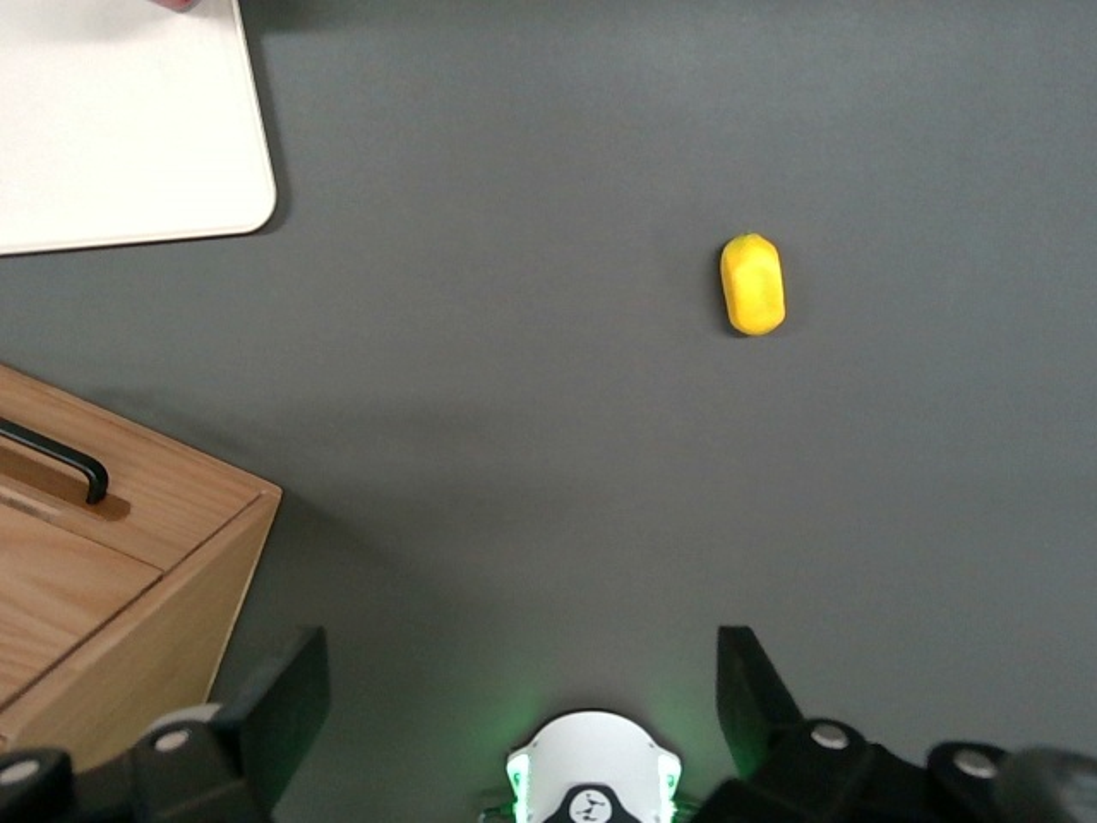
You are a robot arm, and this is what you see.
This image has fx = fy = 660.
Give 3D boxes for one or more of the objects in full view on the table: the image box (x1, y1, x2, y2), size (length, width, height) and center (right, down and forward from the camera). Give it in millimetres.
- yellow block: [720, 233, 785, 336], [76, 43, 46], [162, -104, 536] mm

